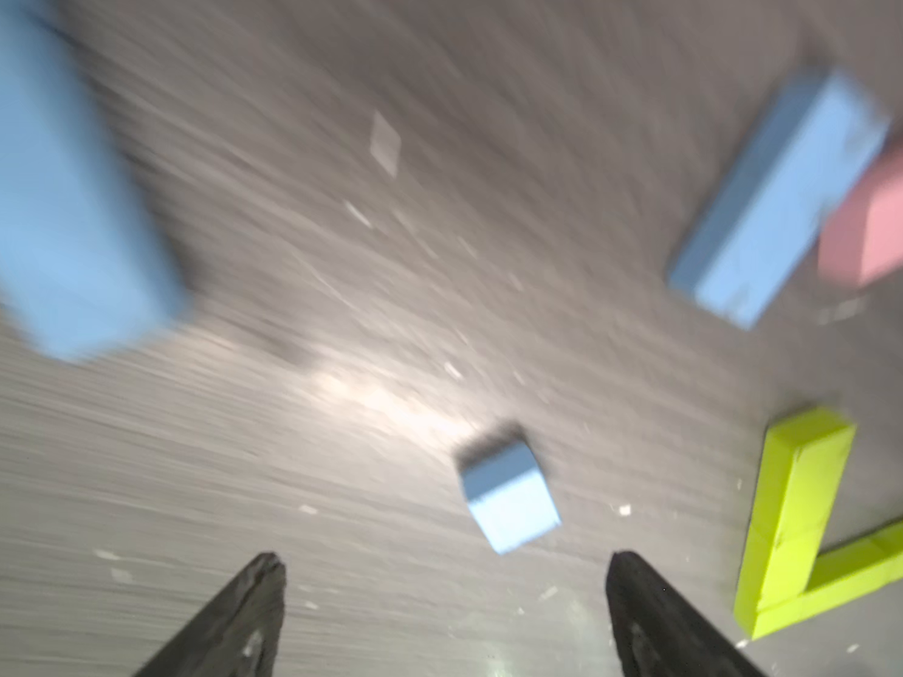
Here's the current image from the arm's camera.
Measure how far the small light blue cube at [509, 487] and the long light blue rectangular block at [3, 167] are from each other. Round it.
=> Taking depth into account, the small light blue cube at [509, 487] and the long light blue rectangular block at [3, 167] are 15 centimetres apart.
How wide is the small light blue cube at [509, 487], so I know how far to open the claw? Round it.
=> The estimated width of the small light blue cube at [509, 487] is 3 centimetres.
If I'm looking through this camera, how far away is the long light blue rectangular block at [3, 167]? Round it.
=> The camera is separated from the long light blue rectangular block at [3, 167] by 8 centimetres.
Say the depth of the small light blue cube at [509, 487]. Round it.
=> The small light blue cube at [509, 487] lies at roughly 14 centimetres from the camera.
